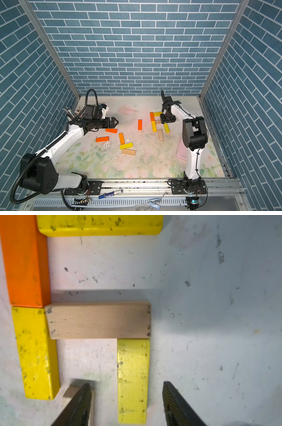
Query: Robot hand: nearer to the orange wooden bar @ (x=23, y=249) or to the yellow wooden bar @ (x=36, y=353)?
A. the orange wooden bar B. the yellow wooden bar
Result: B. the yellow wooden bar
